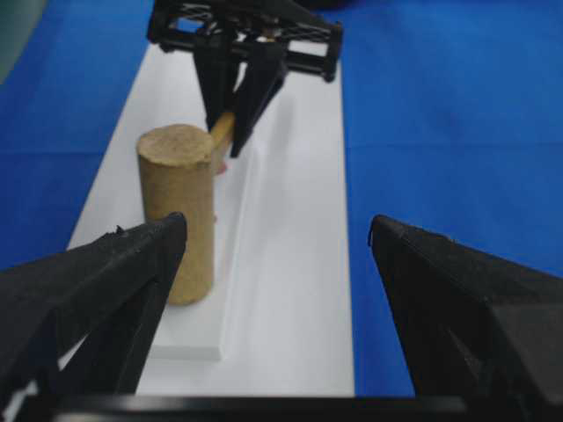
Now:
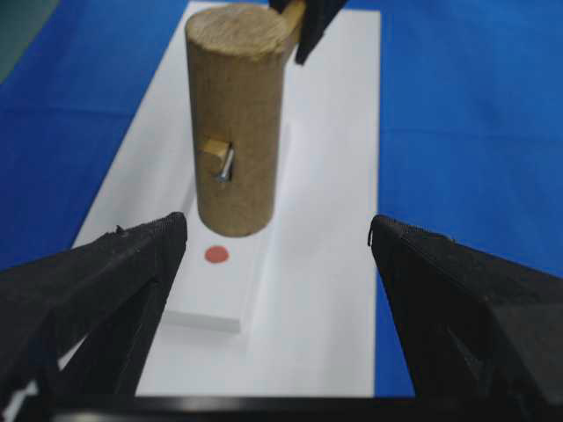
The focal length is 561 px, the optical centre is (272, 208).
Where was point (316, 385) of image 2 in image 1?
hidden
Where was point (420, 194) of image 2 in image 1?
[388, 208]
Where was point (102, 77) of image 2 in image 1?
[70, 119]
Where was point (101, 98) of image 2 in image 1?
[71, 140]
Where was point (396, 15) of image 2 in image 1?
[353, 34]
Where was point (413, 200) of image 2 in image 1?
[380, 214]
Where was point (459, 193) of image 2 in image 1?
[425, 204]
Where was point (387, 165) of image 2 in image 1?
[354, 182]
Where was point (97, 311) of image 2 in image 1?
on the gripper
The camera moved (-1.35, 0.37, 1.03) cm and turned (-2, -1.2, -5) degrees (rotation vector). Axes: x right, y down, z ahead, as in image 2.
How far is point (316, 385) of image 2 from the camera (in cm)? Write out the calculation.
In image 1: hidden, so can't triangulate
Depth ≈ 34.1 cm
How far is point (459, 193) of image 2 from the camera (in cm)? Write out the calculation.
In image 1: (425, 204)
Lens distortion: small
Corrected for the turn = (425, 204) rotated by (2, 1.2, 5) degrees = (438, 198)
Disparity in x = 438 - 459 = -21 px
Pixels from centre = 438 - 272 = 166 px
Depth = (focal length · move right - pixels from centre · move ahead) / disparity = (561 · (-1.35) - 166 · 1.03) / (-21) = (-757.35 - 170.98) / (-21) = -928.33 / (-21) = 44.2 cm
